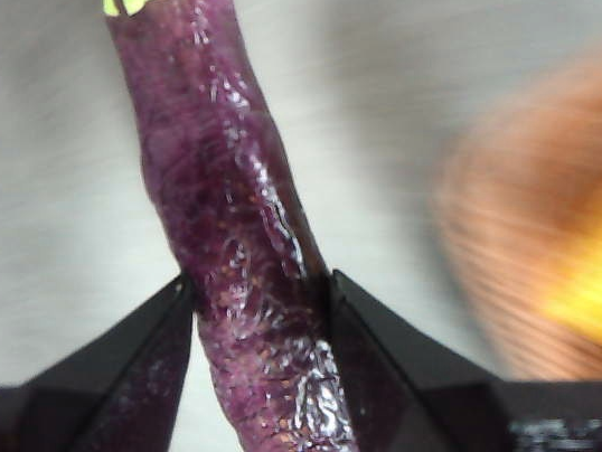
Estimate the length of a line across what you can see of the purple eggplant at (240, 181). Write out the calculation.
Actual size ≈ 3.4 cm
Edge pixels: (157, 209), (288, 165)
Apparent size = √((288 − 157)² + (209 − 165)²) = 138 px
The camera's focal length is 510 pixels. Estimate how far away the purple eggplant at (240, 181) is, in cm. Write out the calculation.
Depth = focal length × actual size ÷ apparent size = 510 × 3.4 ÷ 138 = 12.6 cm
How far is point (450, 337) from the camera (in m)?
0.32
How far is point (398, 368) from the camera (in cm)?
8.0
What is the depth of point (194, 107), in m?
0.12
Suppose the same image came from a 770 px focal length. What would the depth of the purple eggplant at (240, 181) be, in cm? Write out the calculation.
Depth = focal length × actual size ÷ apparent size = 770 × 3.4 ÷ 138 = 19.0 cm
